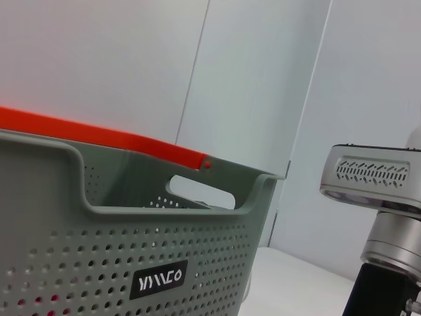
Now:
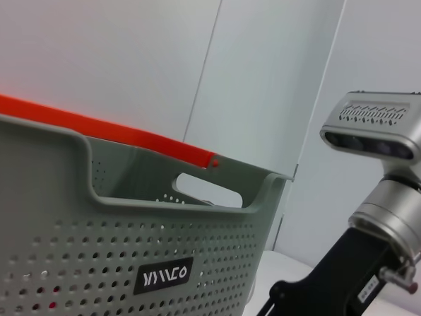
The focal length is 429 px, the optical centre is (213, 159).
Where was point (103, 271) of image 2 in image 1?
[99, 278]
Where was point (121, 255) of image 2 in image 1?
[116, 262]
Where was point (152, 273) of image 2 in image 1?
[148, 277]
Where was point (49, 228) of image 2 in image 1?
[44, 239]
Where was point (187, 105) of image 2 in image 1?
[178, 107]
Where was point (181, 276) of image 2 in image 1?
[176, 279]
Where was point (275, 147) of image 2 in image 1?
[267, 145]
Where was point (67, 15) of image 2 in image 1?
[55, 24]
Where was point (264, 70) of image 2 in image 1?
[254, 69]
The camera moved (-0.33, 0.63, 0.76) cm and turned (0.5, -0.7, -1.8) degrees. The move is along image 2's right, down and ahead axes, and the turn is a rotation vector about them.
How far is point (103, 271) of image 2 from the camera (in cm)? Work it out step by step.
Match in image 1: (99, 278)
Lens distortion: small
Without the rotation = (99, 278) rotated by (-0.5, 0.7, 1.8) degrees = (101, 278)
Shift in y = 278 − 271 = 7 px, too small to triangulate
Depth ≈ 27.9 cm
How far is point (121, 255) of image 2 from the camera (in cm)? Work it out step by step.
Match in image 1: (116, 262)
Lens distortion: small
Without the rotation = (116, 262) rotated by (-0.5, 0.7, 1.8) degrees = (118, 263)
Shift in y = 263 − 255 = 8 px, too small to triangulate
Depth ≈ 28.5 cm
